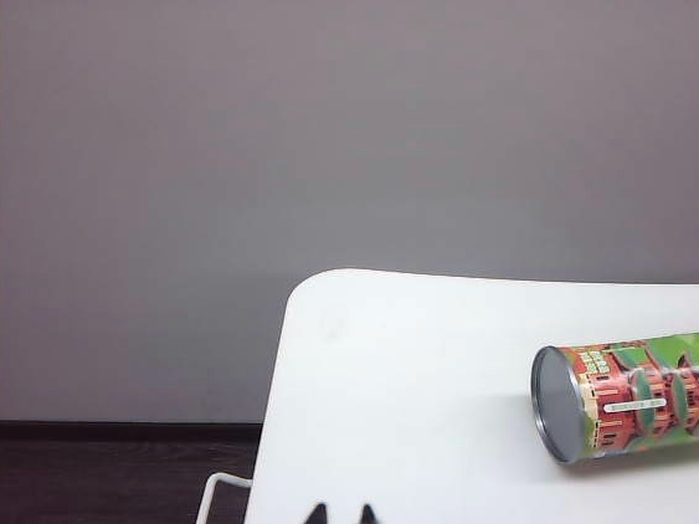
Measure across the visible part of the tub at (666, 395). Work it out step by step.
True span ≈ 6.1 cm
Edges: (654, 338), (666, 446)
Apparent span = √((666 − 654)² + (446 − 338)²) = 109 px
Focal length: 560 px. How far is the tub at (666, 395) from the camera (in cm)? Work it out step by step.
Depth = focal length × true span ÷ apparent span = 560 × 6.1 ÷ 109 = 31.3 cm
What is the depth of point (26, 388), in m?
1.11
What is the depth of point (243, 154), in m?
0.79
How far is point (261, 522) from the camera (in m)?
0.31
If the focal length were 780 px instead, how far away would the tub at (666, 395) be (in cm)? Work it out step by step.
Depth = focal length × true span ÷ apparent span = 780 × 6.1 ÷ 109 = 43.7 cm
